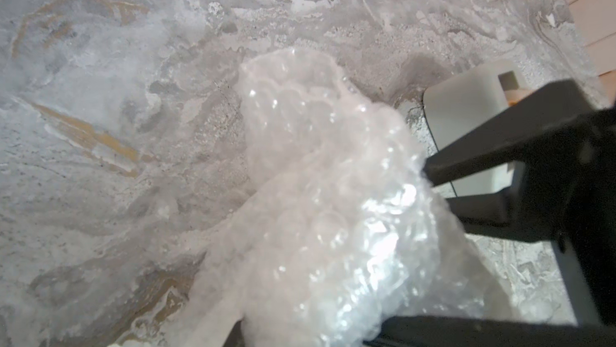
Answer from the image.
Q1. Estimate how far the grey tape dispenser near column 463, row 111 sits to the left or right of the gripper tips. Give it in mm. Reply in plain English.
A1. The left/right displacement of the grey tape dispenser near column 463, row 111 relative to the tool tip is 125 mm to the right.

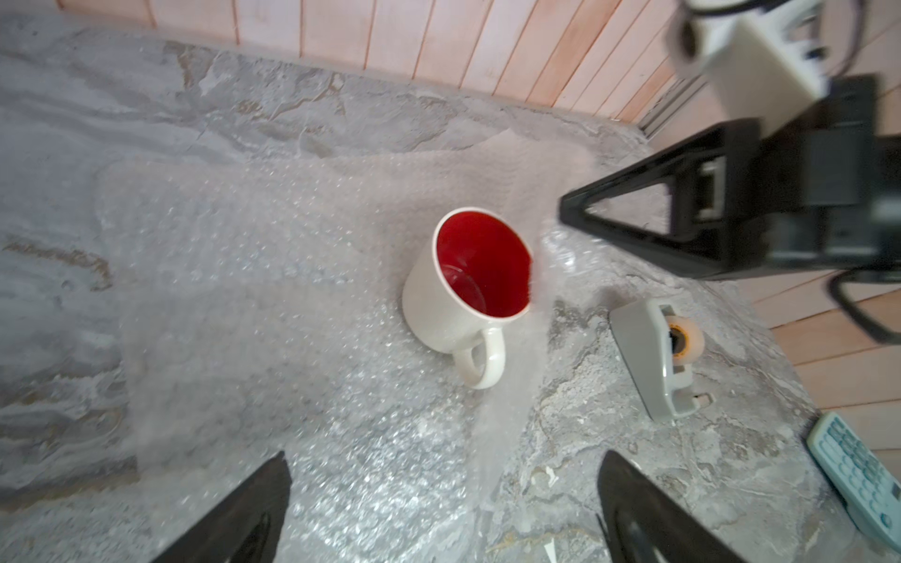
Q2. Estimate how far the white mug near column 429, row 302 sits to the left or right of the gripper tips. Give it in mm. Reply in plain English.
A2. The left/right displacement of the white mug near column 429, row 302 relative to the tool tip is 10 mm to the left.

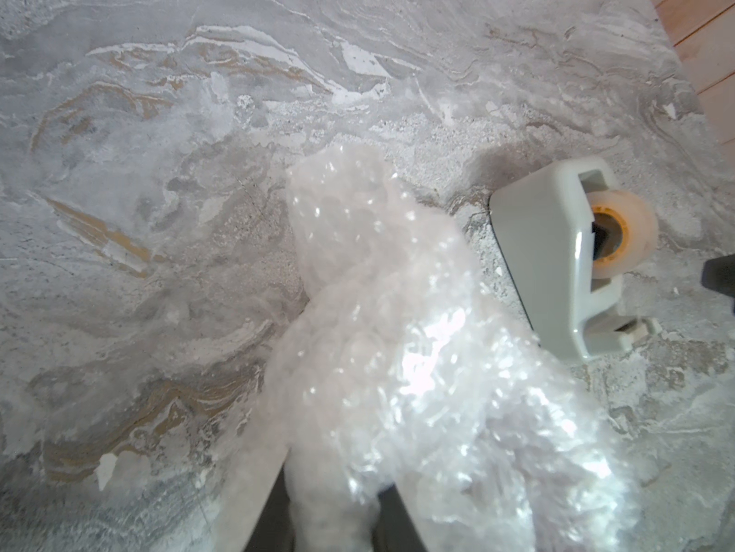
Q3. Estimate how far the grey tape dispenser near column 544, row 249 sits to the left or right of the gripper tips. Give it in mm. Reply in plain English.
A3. The left/right displacement of the grey tape dispenser near column 544, row 249 relative to the tool tip is 127 mm to the right.

